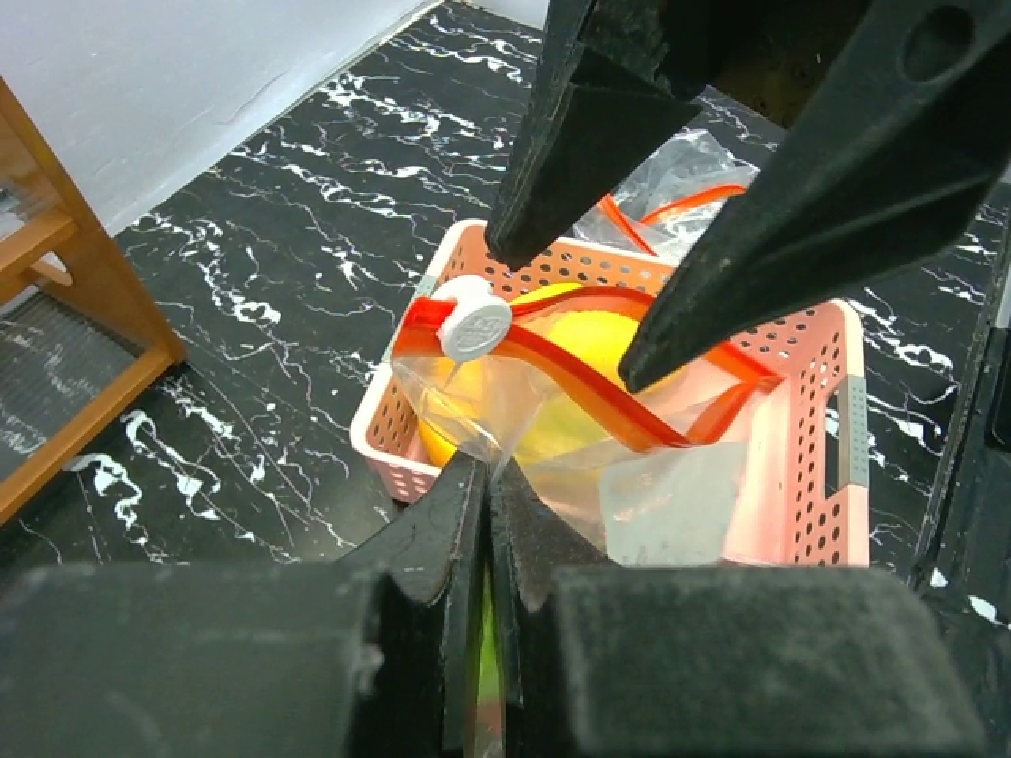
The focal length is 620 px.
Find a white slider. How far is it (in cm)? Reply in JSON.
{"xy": [471, 329], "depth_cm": 11.7}
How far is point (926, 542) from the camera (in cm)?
41.7
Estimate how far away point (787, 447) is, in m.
0.449
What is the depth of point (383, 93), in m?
0.700
